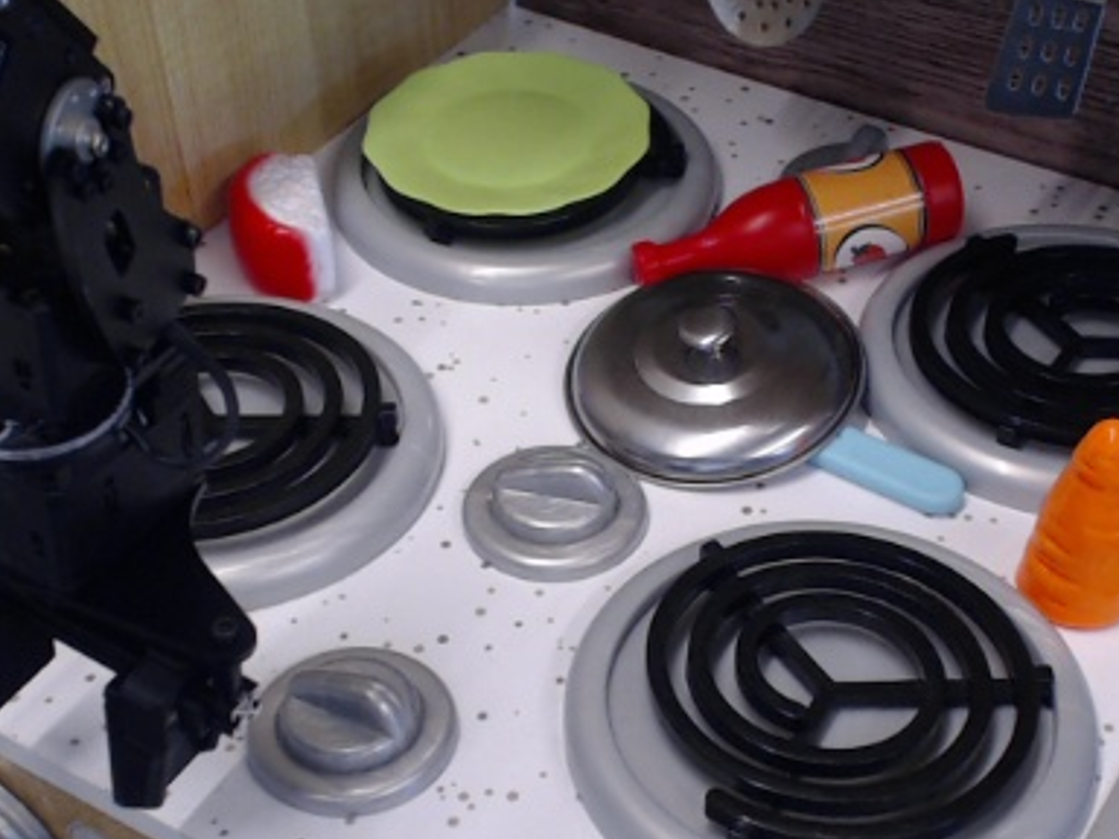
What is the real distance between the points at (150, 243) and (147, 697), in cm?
9.8
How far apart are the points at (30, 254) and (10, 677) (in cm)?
14.6
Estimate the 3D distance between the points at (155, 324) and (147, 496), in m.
0.05
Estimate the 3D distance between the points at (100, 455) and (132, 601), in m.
0.03
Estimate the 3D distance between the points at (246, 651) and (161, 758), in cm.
4.0
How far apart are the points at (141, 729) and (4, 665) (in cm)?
6.8
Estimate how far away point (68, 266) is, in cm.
30.4
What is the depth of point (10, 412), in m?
0.33
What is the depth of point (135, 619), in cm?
36.5
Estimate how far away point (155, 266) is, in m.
0.33
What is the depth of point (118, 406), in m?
0.34
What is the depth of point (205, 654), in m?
0.36
